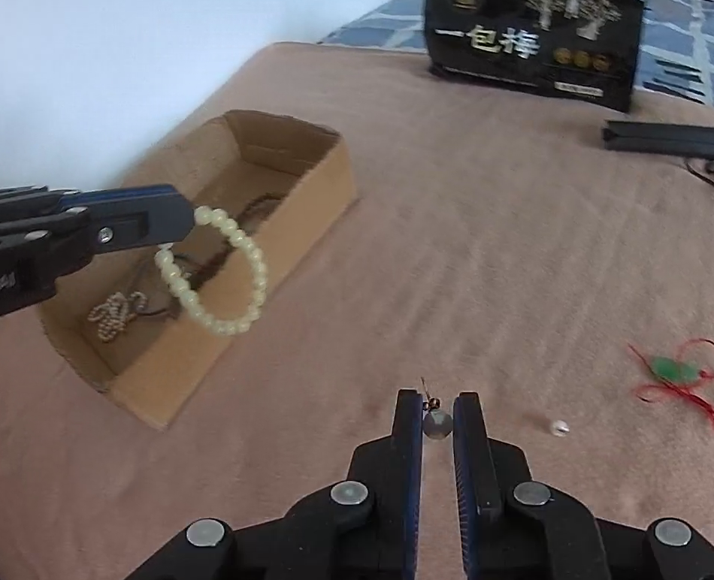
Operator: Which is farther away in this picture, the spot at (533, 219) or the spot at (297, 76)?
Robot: The spot at (297, 76)
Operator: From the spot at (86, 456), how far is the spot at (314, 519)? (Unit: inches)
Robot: 12in
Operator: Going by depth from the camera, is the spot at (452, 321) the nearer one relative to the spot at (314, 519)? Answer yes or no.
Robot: No
